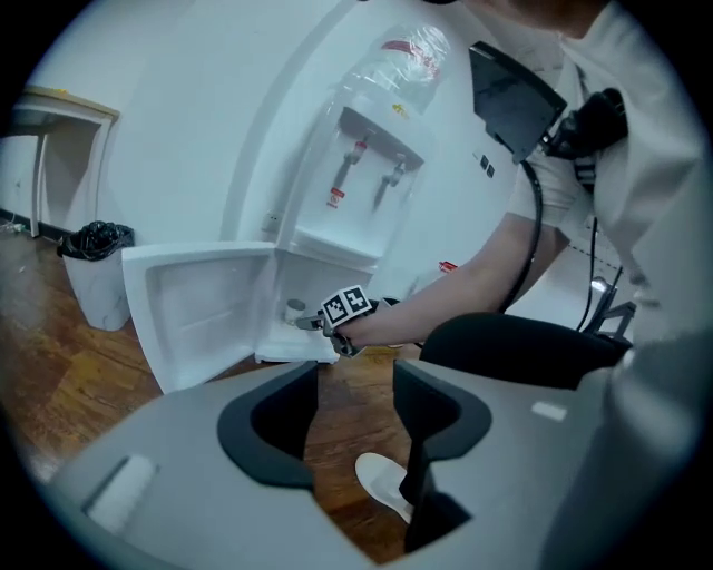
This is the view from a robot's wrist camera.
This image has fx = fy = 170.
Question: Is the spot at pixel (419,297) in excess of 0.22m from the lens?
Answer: Yes.

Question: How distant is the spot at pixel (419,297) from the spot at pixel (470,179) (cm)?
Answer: My estimate is 124cm.

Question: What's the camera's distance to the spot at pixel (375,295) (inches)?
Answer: I'd estimate 43in.

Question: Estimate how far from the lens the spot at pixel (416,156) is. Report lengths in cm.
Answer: Close to 35cm.

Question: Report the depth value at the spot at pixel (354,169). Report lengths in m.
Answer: That's 0.34m.

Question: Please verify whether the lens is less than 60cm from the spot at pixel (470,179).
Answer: No.

